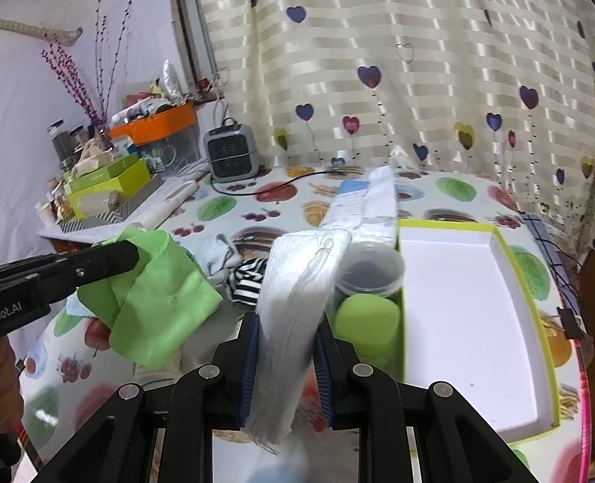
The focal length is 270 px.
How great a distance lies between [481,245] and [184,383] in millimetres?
393

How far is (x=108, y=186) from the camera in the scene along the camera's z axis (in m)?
0.574

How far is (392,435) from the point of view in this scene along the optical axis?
4.9 cm

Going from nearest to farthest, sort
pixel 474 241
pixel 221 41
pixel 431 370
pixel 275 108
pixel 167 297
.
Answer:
pixel 167 297 → pixel 431 370 → pixel 474 241 → pixel 221 41 → pixel 275 108

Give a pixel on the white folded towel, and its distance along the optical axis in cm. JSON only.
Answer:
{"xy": [301, 292], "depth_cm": 10.6}

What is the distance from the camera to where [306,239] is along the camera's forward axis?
4.74 inches

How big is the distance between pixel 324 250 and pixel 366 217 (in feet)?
0.566

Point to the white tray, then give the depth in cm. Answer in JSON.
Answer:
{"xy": [470, 309], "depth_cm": 24.2}

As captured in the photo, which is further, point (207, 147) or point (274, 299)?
point (207, 147)

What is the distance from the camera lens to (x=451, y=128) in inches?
22.65

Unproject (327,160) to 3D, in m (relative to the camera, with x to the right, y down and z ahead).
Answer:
(0.083, -0.220, 0.698)

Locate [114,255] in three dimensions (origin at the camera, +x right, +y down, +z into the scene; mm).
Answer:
(-102, 7, 124)

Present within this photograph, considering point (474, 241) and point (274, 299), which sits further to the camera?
point (474, 241)

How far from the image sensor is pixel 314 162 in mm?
711

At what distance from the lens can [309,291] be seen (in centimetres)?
10.5

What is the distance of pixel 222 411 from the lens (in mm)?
62

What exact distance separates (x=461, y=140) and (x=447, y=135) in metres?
0.044

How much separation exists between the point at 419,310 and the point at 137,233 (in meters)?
0.266

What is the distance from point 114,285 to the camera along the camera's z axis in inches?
5.15

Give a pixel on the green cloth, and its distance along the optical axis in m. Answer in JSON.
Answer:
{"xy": [154, 296], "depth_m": 0.147}
